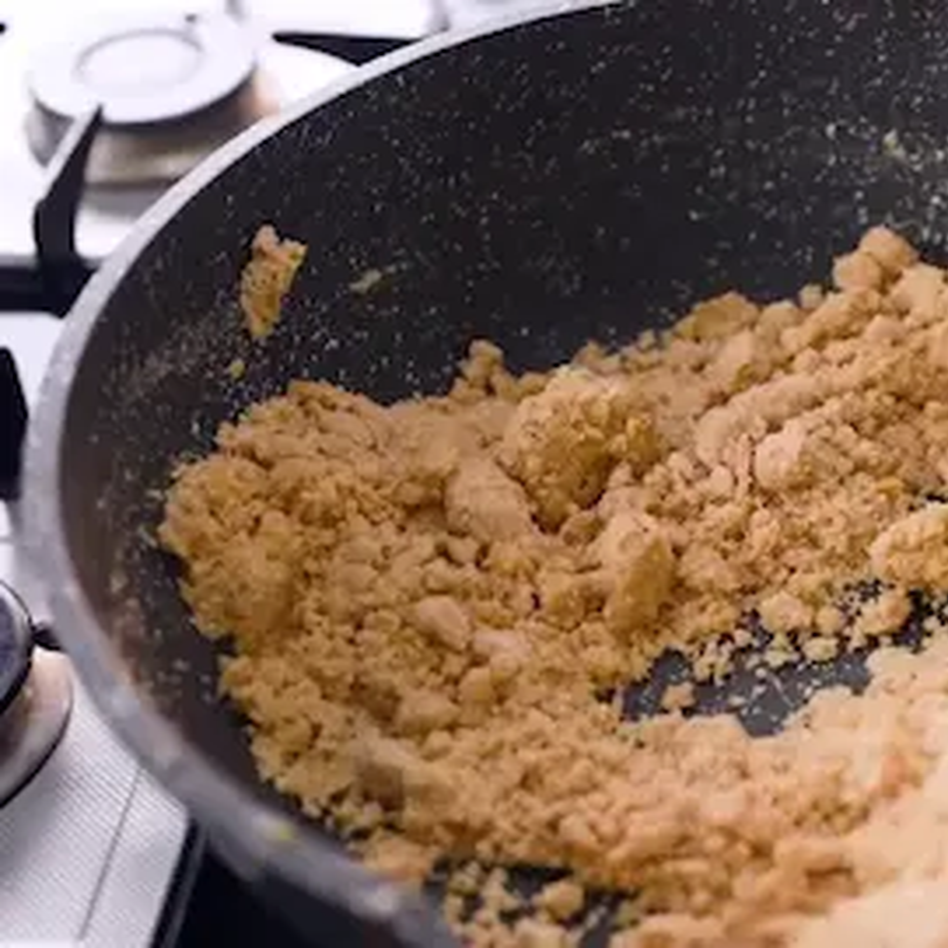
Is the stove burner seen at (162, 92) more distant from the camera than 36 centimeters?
yes
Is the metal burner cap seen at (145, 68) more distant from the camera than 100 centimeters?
no
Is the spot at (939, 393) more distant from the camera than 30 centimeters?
yes
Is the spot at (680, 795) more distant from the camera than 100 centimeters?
no
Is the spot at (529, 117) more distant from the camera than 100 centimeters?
no
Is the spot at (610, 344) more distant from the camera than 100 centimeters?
no
